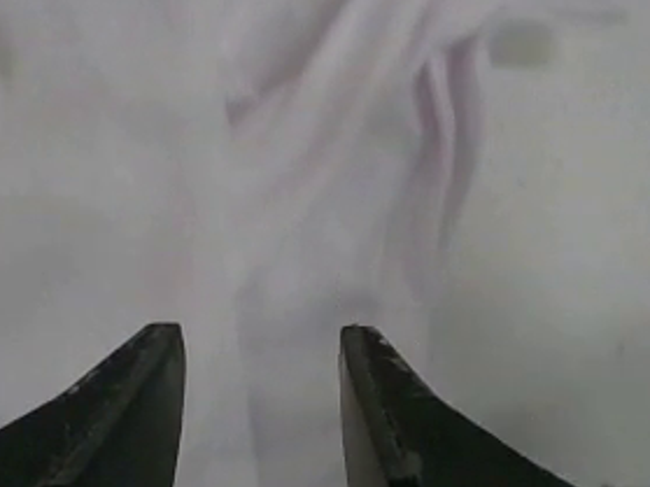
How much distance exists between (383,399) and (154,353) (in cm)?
4.1

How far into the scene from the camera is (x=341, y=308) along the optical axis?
0.265 m

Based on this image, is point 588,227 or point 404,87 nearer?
point 404,87

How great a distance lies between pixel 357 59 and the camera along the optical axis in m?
0.279

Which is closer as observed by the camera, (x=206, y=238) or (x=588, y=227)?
(x=206, y=238)

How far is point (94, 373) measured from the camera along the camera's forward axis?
117mm

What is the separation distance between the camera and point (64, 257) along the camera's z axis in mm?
221

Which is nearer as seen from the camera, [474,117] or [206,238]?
[206,238]

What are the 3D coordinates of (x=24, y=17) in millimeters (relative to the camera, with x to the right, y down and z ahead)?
(-74, -56, 220)

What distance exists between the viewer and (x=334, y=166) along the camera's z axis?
0.879 ft

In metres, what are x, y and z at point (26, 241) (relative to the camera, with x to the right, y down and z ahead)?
(-0.072, -0.001, 0.217)

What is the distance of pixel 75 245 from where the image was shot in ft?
0.729

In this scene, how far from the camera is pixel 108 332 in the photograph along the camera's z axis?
0.227 m

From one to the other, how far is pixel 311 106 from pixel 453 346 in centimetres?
8.6

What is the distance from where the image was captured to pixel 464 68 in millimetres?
302

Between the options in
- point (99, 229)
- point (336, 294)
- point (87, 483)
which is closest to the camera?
point (87, 483)

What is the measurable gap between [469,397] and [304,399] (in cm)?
5.9

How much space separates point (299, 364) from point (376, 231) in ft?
0.155

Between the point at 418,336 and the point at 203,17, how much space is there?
0.113m

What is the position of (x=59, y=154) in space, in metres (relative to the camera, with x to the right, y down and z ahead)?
(-0.065, -0.022, 0.220)

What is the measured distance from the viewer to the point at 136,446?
118 millimetres

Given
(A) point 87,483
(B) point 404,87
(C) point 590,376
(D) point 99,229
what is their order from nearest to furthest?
(A) point 87,483
(D) point 99,229
(B) point 404,87
(C) point 590,376

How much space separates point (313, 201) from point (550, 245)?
0.309ft
